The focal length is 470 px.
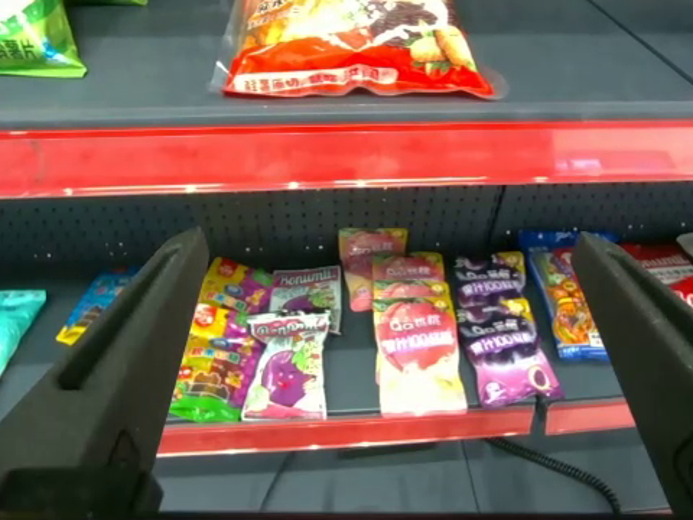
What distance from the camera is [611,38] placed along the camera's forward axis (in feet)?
1.346

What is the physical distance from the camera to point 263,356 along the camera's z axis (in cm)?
62.7

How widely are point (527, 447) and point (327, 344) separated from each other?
1.813 feet

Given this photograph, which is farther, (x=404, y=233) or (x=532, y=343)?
(x=404, y=233)

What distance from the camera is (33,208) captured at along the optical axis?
0.726 metres

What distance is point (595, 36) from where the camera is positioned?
1.354 feet

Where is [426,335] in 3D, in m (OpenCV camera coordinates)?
(0.110, 0.104, 0.648)

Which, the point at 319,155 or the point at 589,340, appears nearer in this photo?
the point at 319,155

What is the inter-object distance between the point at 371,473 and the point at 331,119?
2.655ft

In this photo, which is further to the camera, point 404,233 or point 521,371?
point 404,233

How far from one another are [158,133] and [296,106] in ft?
0.287

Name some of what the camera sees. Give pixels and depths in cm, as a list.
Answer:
- candy packets [417, 340]: 64.5 cm

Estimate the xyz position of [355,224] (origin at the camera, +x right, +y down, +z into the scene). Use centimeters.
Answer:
(1.5, -5.6, 76.8)

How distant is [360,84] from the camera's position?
31.8 centimetres

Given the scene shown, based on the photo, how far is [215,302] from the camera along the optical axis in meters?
0.708

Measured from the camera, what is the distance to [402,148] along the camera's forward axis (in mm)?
304

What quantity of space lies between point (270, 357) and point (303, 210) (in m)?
0.241

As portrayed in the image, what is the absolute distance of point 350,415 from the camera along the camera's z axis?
1.984ft
